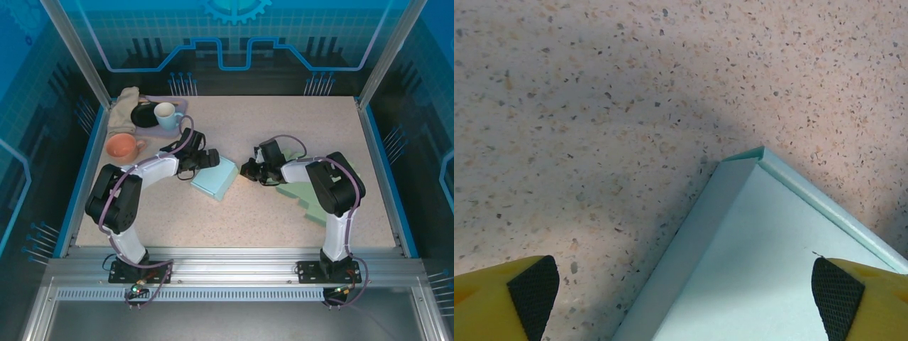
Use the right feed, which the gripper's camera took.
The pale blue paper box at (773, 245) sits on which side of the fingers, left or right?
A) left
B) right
B) right

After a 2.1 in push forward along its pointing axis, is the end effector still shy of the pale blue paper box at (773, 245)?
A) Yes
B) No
B) No

